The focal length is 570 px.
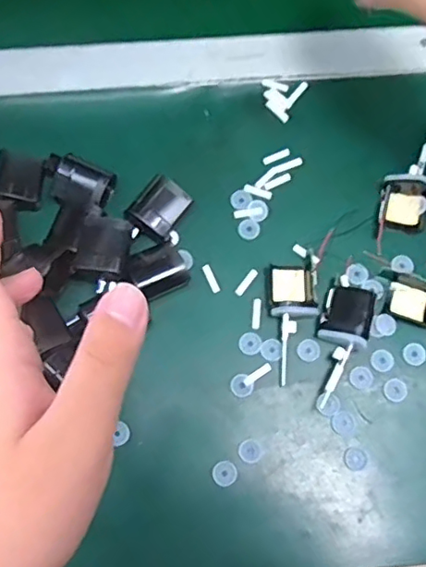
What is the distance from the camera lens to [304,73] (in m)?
0.506

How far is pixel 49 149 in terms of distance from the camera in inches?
18.22

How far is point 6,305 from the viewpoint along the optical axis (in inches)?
9.15

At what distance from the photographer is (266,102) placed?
49.8 cm

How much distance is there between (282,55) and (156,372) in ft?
0.984

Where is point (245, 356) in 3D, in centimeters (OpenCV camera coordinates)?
(2.4, 5.6, 42.8)

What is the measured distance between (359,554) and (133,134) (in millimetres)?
364

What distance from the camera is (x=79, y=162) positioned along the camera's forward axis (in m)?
0.457

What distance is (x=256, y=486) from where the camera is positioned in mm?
398

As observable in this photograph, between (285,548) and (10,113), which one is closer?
(285,548)

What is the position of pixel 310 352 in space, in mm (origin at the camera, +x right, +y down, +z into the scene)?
(74, 52, 430)

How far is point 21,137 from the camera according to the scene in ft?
1.514

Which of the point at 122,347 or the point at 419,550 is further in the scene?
the point at 419,550

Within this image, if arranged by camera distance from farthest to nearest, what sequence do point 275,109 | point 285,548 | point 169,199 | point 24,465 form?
1. point 275,109
2. point 169,199
3. point 285,548
4. point 24,465

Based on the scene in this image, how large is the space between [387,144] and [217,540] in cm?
34.5

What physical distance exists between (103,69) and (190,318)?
0.234m

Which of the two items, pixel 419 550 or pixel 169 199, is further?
pixel 169 199

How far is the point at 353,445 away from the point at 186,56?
357 millimetres

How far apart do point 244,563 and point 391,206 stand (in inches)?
11.70

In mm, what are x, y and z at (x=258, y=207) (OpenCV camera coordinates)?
(37, -62, 466)

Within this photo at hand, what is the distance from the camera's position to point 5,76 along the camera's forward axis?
1.623 ft

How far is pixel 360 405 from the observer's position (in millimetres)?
421

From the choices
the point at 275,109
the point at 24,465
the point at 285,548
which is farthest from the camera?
the point at 275,109
